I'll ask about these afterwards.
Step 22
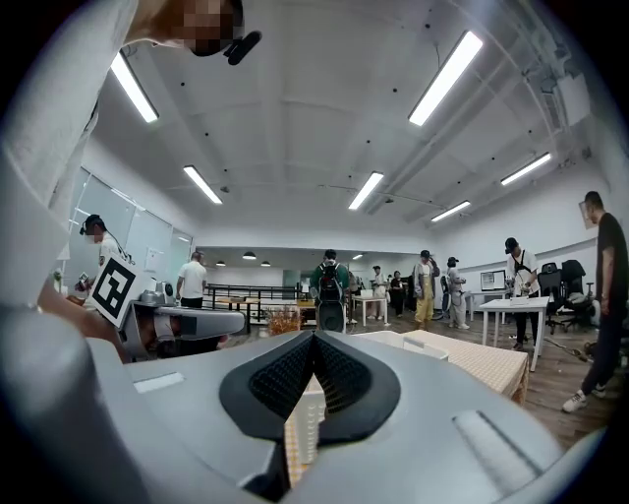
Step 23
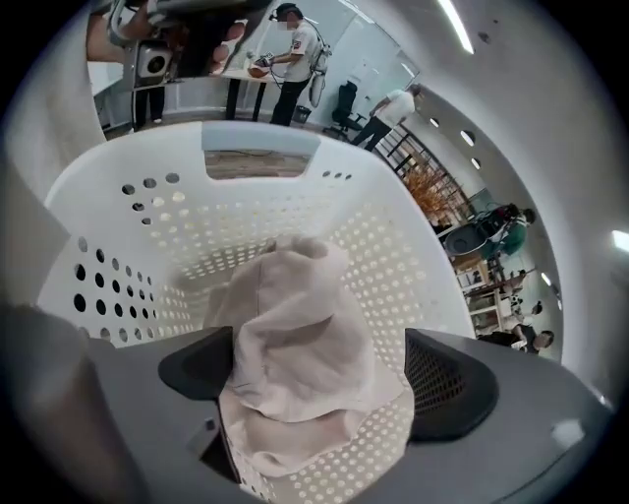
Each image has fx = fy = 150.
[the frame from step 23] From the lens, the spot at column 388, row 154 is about 10.3 feet away.
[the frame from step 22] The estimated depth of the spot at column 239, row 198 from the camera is 12.9 feet.
